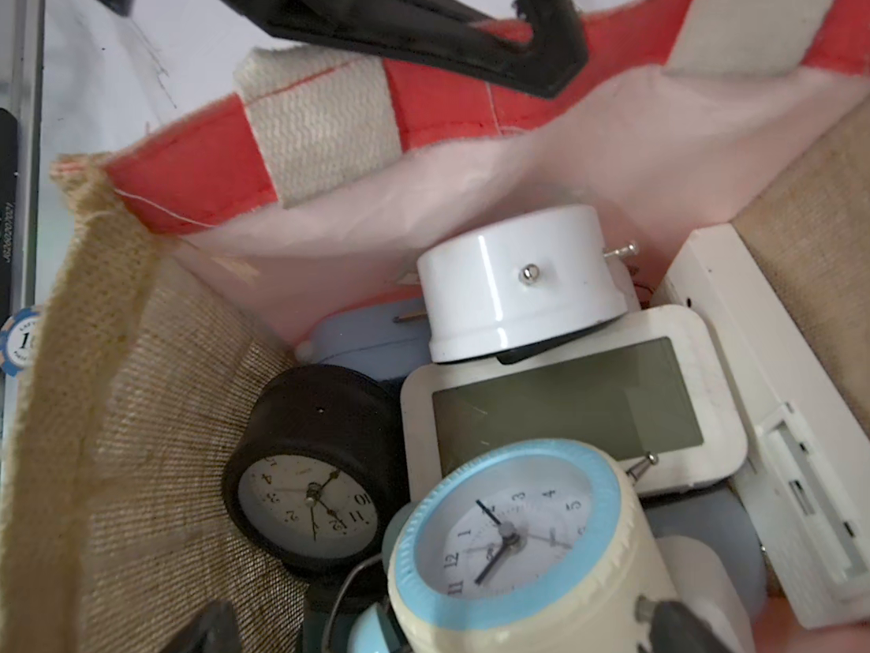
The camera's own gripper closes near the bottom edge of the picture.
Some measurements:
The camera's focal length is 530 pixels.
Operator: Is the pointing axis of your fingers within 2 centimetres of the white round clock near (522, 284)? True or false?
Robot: False
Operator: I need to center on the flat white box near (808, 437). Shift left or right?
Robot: From what I can see, right.
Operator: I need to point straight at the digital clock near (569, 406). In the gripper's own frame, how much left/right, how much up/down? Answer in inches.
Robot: The in-plane displacement from the gripper axis to the digital clock near (569, 406) amounts to 2.1 inches to the right and 1.5 inches down.
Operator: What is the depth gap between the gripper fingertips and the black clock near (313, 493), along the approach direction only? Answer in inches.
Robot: 4.8 inches along the approach axis.
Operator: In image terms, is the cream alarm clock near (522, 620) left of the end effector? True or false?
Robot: False
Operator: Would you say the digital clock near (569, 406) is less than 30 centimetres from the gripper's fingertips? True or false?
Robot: True
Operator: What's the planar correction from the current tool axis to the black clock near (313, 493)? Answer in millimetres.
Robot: To line the gripper up with the black clock near (313, 493) in its own frame, it should move 60 millimetres to the left and 78 millimetres down.
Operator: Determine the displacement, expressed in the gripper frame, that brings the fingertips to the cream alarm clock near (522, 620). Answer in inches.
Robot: The fingertips will meet the cream alarm clock near (522, 620) after a gripper-frame move of 0.8 inches to the right, 1.2 inches down and 1.1 inches forward.
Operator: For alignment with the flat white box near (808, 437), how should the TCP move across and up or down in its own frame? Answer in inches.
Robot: Aligning the claw with the flat white box near (808, 437) in the gripper frame takes 5.4 inches to the right and 1.3 inches down.
